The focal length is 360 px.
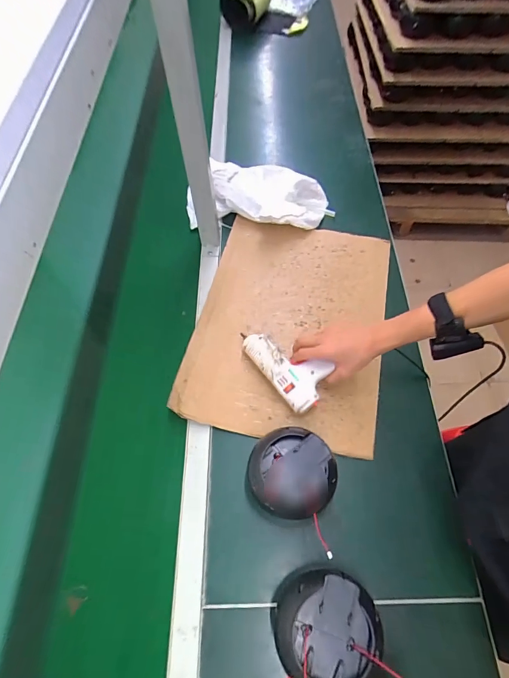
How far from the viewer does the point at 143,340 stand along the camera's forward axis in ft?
3.46

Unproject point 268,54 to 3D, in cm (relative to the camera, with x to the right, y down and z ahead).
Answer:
(5.1, -100.7, 131.9)

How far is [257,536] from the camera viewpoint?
0.54 meters

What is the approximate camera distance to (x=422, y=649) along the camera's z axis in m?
0.42

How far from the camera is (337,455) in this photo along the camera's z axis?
58.4 cm

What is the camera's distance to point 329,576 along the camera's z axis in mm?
438

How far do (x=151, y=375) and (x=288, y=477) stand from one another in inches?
28.14

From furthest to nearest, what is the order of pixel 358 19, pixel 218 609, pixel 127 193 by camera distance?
pixel 358 19 → pixel 127 193 → pixel 218 609

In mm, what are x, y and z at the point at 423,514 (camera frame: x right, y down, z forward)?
(262, 272, 527)

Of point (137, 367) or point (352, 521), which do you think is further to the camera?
point (137, 367)

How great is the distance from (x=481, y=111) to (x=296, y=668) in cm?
181.2

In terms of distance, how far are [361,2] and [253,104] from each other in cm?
84.5

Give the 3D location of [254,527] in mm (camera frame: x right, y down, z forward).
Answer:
(-1, 300, 546)

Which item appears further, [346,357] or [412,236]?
[412,236]

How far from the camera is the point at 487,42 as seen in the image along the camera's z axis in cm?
119.2

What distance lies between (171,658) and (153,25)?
0.83m

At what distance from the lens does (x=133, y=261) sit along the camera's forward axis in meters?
0.90

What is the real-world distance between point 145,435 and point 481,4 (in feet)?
5.46

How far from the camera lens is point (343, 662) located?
39.6 cm

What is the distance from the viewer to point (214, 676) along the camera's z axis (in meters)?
0.45

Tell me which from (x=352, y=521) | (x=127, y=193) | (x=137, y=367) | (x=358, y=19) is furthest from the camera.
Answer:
(x=358, y=19)

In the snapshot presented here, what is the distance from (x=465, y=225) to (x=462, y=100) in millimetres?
548
